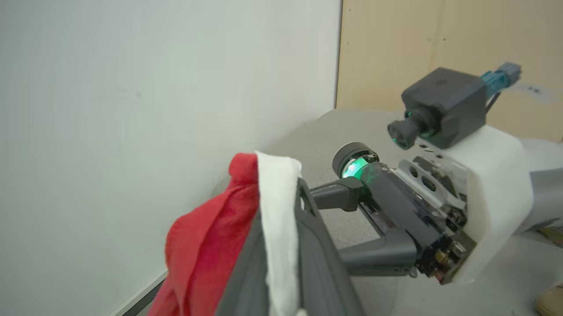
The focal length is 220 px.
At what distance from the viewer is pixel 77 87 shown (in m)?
0.423

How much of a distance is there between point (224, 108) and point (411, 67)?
50.63 inches

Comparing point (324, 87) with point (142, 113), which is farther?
point (324, 87)

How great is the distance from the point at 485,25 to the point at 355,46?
0.731m

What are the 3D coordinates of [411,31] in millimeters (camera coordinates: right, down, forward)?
(815, -855, 1299)

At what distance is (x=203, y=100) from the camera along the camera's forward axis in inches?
27.29

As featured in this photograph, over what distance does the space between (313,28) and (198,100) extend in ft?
2.992

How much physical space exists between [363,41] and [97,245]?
69.35 inches

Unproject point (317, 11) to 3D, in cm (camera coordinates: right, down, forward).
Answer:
(20.7, -90.7, 121.5)

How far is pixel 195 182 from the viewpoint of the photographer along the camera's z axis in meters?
0.723

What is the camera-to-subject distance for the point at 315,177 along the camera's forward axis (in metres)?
0.613

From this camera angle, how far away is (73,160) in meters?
0.439

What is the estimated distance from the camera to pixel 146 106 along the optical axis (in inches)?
21.55

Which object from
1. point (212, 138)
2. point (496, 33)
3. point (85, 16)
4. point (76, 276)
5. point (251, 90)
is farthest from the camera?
point (496, 33)

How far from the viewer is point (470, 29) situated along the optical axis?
1.179m

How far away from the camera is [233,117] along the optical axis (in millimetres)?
821

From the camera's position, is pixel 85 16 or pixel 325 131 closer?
pixel 85 16

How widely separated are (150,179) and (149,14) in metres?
0.423

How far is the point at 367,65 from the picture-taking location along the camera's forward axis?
150.3 centimetres

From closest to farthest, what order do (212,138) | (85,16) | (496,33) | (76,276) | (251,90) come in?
(85,16) < (76,276) < (212,138) < (251,90) < (496,33)

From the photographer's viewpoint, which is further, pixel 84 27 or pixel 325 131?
pixel 325 131

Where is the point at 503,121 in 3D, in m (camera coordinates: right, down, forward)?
(1.373, -0.287, 1.260)

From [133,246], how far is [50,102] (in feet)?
1.308
